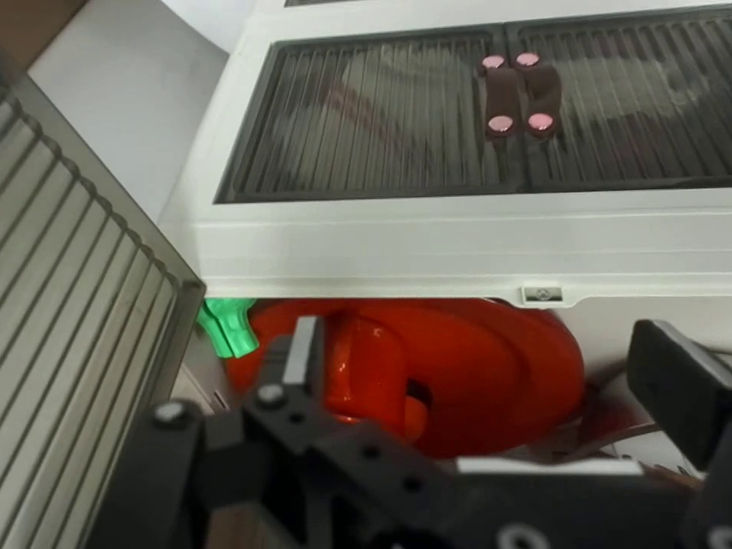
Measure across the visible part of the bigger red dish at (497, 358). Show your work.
Physical size ~ 25.1 cm
Edge pixels: (228, 378), (584, 378)
Apparent size = 584 - 228 = 356 px
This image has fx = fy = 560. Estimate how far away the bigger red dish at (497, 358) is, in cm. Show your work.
Depth = focal length * physical size / apparent size = 560 * 25.1 / 356 = 39.5 cm
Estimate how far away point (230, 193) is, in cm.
35.5
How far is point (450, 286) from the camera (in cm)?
29.1
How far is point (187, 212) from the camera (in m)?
0.350
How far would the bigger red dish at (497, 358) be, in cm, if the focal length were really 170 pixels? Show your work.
Depth = focal length * physical size / apparent size = 170 * 25.1 / 356 = 12.0 cm
